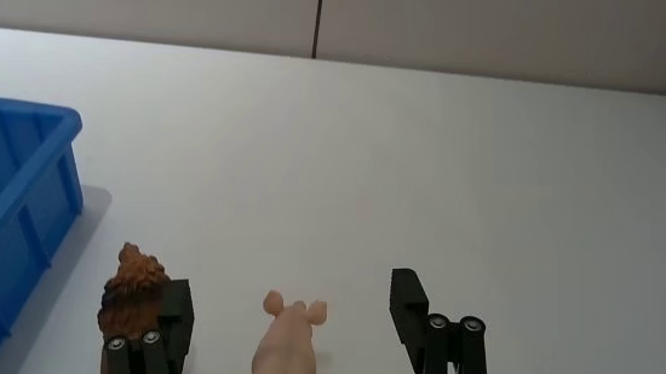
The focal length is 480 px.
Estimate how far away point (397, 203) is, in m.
0.359
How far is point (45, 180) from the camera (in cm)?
27.2
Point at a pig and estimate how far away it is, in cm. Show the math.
Pixel: (283, 360)
Opposite edges: (262, 341), (312, 350)
Size in the image = sqrt((312 - 262)^2 + (350 - 341)^2) = 51 px
Actual size ≈ 2.3 cm
Distance from the camera = focal length * actual size / size in the image = 480 * 2.3 / 51 = 21.6 cm
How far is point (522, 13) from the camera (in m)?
0.479
